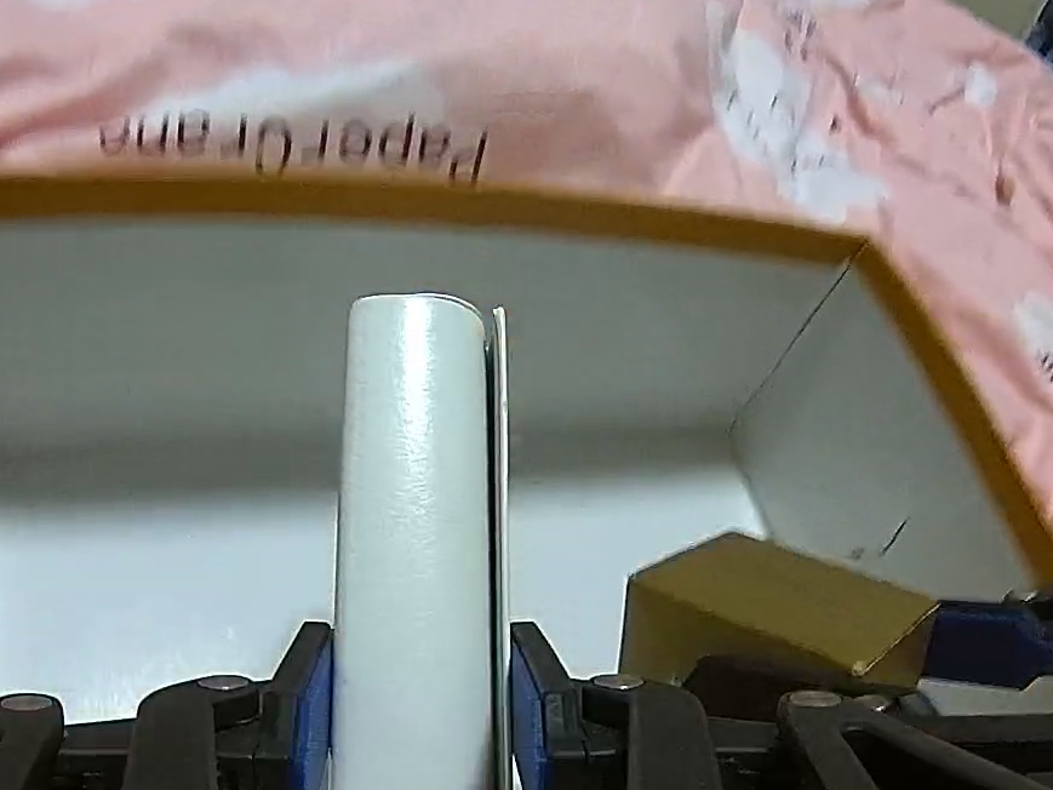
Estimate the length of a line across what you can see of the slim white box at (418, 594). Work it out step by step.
Actual span ≈ 2.7 cm
Endpoints: (335, 592), (502, 596)
Span in the image = √((502 − 335)² + (596 − 592)²) = 167 px
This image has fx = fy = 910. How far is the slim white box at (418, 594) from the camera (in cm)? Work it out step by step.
Distance = focal length × actual span / span in the image = 910 × 2.7 / 167 = 14.7 cm
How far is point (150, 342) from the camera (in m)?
0.245
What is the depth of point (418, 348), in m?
0.158
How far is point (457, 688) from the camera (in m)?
0.135
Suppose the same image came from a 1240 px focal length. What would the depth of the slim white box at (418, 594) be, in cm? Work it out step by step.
Distance = focal length × actual span / span in the image = 1240 × 2.7 / 167 = 20.0 cm
